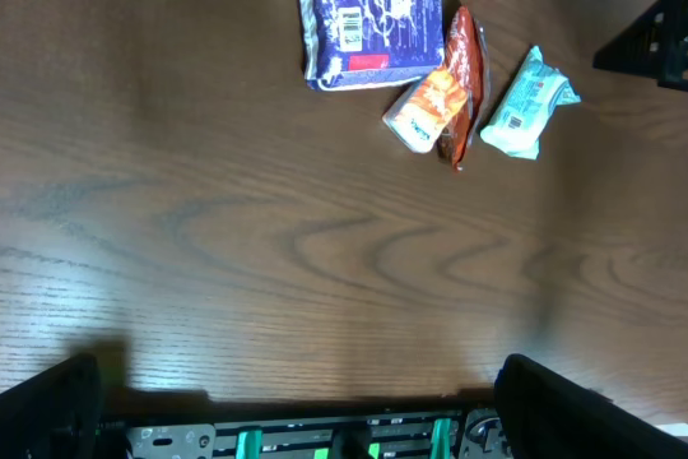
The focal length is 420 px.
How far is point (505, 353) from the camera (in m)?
0.546
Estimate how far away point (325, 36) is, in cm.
33.8
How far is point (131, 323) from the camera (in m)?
0.349
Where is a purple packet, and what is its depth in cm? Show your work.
Location: (375, 40)
Edge pixels: (306, 45), (444, 45)
Size in the image = 444 - 306 = 138 px
Physical size ≈ 12.5 cm
Distance from the camera = focal length · physical size / size in the image = 420 · 12.5 / 138 = 38.0 cm
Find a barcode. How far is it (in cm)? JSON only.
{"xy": [349, 27], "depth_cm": 33.7}
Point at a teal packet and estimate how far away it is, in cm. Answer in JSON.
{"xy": [542, 91], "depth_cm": 46.2}
